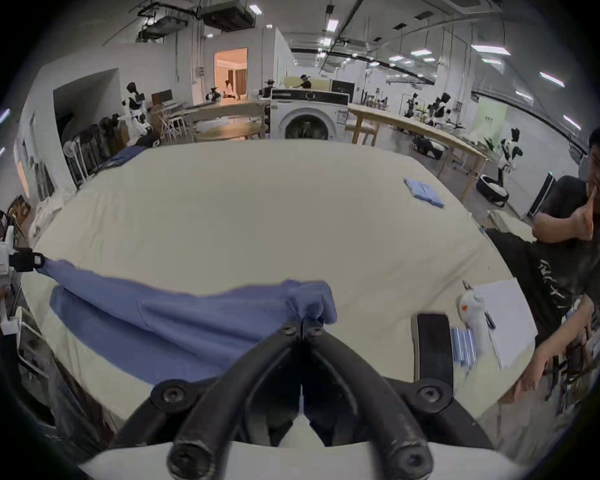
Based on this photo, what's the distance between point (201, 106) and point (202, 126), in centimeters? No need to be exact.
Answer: Straight line: 229 cm.
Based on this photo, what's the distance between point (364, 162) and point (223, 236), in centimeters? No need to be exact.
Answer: Straight line: 65 cm.
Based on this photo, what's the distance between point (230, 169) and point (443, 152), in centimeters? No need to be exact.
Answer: Straight line: 435 cm.
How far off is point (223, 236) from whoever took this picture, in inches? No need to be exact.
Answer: 14 in.
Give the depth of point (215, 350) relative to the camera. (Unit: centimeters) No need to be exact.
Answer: The camera is 16 cm from point (215, 350).
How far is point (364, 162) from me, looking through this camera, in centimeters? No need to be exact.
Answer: Around 72 cm.
